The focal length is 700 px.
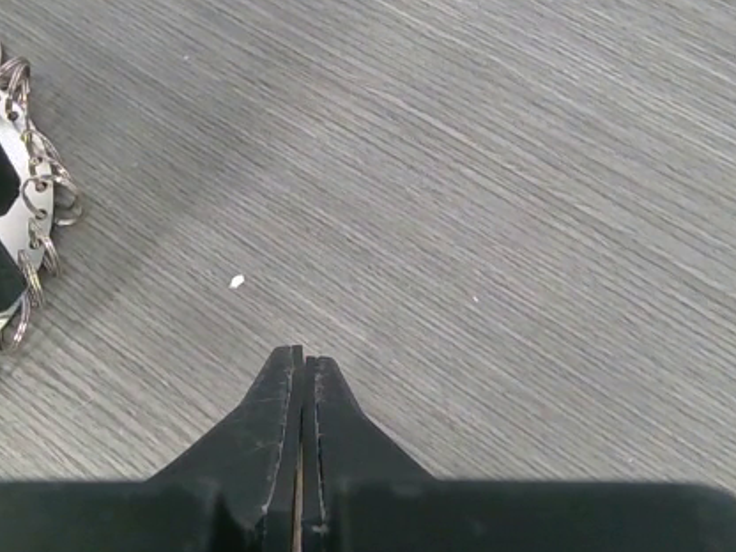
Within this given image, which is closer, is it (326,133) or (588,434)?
(588,434)

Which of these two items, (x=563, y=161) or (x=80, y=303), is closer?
(x=80, y=303)

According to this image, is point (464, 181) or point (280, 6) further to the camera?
point (280, 6)

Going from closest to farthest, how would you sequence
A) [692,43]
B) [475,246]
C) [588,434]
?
[588,434] → [475,246] → [692,43]

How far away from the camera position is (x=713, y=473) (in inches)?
8.72

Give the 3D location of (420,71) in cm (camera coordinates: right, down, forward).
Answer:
(1.9, -7.8, 26.8)

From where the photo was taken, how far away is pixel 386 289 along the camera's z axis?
0.785 ft

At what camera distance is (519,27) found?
0.275 metres

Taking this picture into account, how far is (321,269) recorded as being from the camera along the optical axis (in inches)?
9.50

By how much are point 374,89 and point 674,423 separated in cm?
15.6

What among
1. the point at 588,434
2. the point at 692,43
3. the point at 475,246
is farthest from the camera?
the point at 692,43

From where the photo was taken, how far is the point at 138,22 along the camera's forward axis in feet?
0.900

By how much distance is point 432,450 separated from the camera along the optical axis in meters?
0.222

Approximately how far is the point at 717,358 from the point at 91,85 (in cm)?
24.6

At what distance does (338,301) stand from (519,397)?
6.7cm

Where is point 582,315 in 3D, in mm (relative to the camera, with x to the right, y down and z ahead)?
(71, 13, 237)

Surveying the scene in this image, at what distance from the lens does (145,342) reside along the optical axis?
0.232 meters

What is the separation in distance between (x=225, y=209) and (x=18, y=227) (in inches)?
3.01

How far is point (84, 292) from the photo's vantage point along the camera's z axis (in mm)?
237

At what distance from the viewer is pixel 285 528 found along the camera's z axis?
69 millimetres

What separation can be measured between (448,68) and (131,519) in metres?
0.257

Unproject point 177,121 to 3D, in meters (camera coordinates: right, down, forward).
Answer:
(-0.072, -0.059, 0.260)
